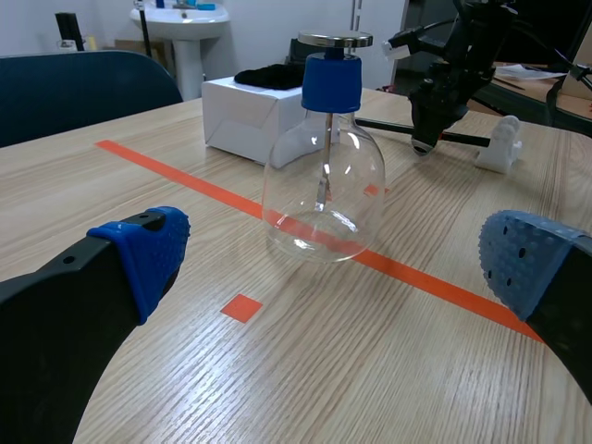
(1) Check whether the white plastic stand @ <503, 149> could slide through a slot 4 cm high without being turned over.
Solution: no
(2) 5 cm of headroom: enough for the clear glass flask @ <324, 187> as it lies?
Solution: no
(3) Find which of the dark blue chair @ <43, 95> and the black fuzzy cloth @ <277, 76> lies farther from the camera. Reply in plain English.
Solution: For the dark blue chair @ <43, 95> versus the black fuzzy cloth @ <277, 76>, the deeper object is the dark blue chair.
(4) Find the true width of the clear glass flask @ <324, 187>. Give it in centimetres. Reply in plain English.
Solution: The real width of the clear glass flask @ <324, 187> is roughly 8.6 cm.
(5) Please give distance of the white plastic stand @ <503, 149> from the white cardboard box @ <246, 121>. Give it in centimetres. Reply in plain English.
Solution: The 3D distance between the white plastic stand @ <503, 149> and the white cardboard box @ <246, 121> comes to 30.6 cm.
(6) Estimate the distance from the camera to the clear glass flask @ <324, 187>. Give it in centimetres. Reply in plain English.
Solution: Seen from the camera, the clear glass flask @ <324, 187> lies at a depth of 24.5 cm.
